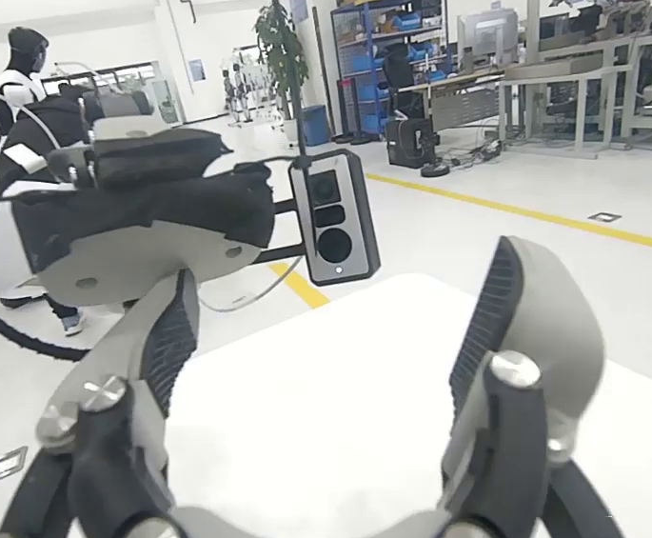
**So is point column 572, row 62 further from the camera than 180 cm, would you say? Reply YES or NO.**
YES

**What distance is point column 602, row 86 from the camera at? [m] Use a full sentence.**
From where the picture was taken, point column 602, row 86 is about 3.327 m away.

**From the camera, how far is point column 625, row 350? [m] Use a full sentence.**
Along the camera's viewing axis, point column 625, row 350 is 1.459 m out.

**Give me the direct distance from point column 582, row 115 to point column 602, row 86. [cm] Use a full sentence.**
distance from point column 582, row 115 to point column 602, row 86 is roughly 34.8 cm

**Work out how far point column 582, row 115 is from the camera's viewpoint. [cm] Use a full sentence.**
Relative to the camera, point column 582, row 115 sits at a depth of 323.5 cm.

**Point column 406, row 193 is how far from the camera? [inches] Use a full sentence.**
Relative to the camera, point column 406, row 193 sits at a depth of 130.4 in.

